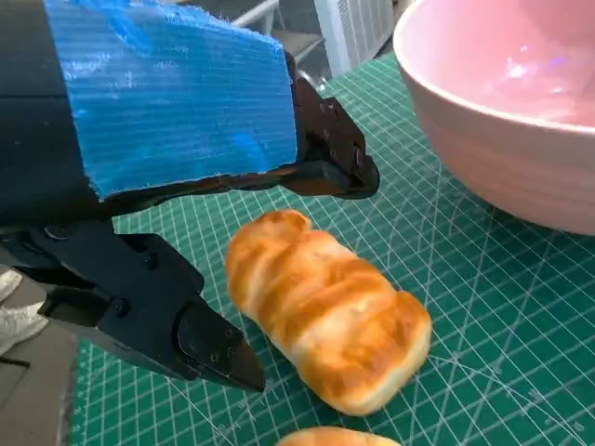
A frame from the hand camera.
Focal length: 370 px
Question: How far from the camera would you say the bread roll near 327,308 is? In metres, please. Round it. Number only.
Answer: 0.15

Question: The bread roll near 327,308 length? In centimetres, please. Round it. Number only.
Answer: 11

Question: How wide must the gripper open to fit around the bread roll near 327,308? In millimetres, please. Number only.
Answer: 57

